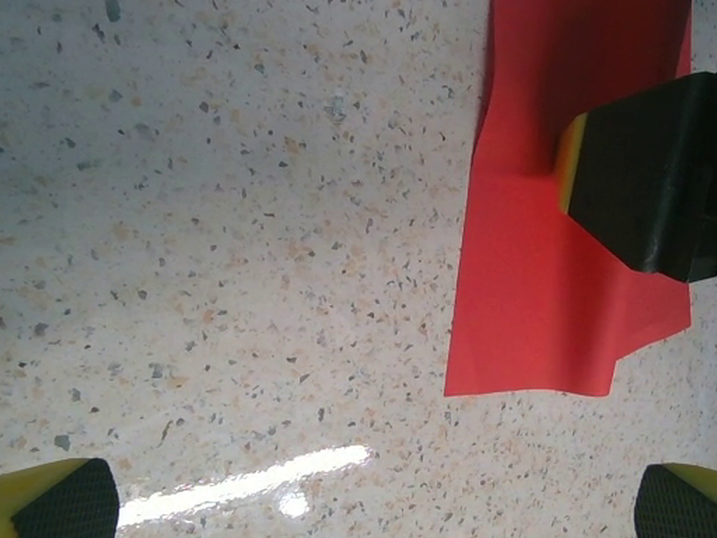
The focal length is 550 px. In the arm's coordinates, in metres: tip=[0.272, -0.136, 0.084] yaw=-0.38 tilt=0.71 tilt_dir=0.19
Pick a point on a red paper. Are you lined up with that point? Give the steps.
Red paper: pixel (586, 28)
Where the gripper would land if it went straight down: (220, 383)
Offset right in the picture ≈ 0.154 m
Offset up in the picture ≈ 0.125 m
Picture right, in the arm's axes = (cos(yaw), sin(yaw)) = (cos(-0.38), sin(-0.38)) = (0.929, -0.371)
Picture up, in the arm's axes = (-sin(yaw), cos(yaw)) = (0.371, 0.929)
Move = offset right · picture right + offset up · picture up = 0.154 · (0.929, -0.371) + 0.125 · (0.371, 0.929) = (0.189, 0.059) m
New position = tip + move = (0.272, -0.136) + (0.189, 0.059) = (0.461, -0.077) m
Length of the move = √(0.189² + 0.059²) = 0.198 m
Lined up (within 0.02 m)? 0.198 ≥ 0.02, so no
